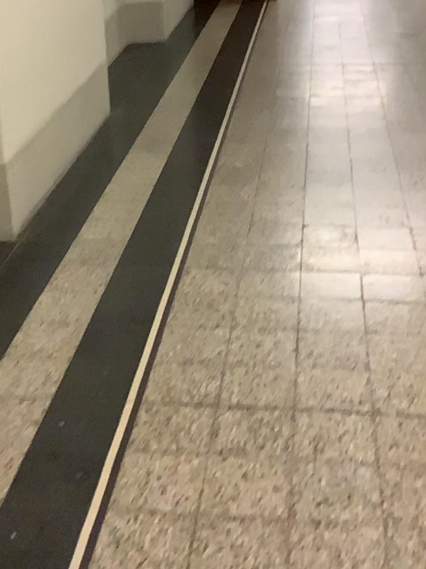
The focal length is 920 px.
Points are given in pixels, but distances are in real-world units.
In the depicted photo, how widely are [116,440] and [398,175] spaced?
2.06 m

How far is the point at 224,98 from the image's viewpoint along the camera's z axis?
4.80 metres

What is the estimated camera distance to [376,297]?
2.99m

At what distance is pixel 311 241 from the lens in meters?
3.36

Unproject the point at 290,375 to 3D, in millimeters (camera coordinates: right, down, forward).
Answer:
(212, 247, 2581)

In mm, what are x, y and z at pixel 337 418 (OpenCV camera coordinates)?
(317, 337, 2400)

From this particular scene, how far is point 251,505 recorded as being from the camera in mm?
2113

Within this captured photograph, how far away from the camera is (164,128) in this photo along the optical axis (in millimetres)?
4451

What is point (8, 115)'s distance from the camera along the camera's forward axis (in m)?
3.42

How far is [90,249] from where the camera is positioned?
3.33 meters

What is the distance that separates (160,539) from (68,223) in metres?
1.78

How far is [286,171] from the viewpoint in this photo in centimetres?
393

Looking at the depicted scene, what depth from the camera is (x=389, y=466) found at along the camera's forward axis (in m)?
2.23

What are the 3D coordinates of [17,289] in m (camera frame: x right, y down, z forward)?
(-0.65, 0.01, 3.09)
